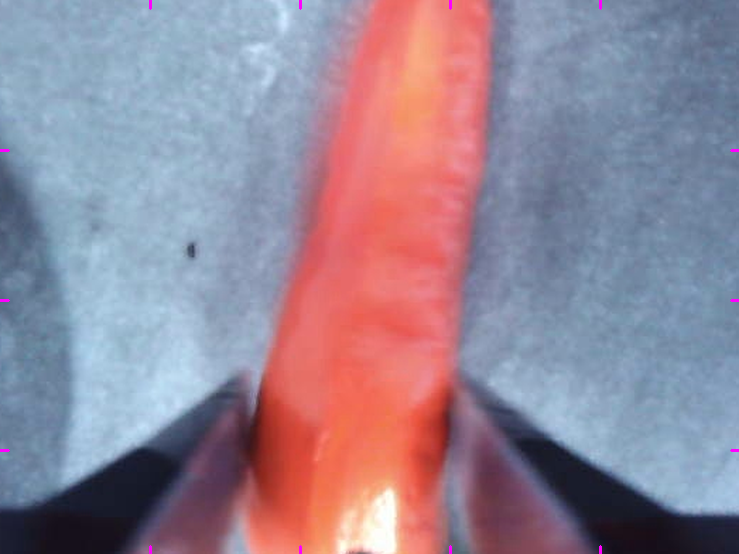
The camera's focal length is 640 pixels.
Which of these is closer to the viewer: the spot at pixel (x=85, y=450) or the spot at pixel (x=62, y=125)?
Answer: The spot at pixel (x=85, y=450)
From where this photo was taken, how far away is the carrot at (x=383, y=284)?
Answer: 4.6 in
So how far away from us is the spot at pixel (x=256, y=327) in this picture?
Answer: 6.0 in
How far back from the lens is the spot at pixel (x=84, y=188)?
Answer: 5.9 in
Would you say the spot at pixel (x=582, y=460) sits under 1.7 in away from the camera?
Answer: No
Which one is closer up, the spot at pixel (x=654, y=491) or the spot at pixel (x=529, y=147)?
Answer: The spot at pixel (x=654, y=491)
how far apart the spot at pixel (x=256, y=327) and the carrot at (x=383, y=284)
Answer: 1.9 in
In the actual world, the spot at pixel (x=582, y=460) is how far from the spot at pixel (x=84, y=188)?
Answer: 4.9 in
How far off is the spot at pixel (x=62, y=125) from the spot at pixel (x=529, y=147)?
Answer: 4.3 in
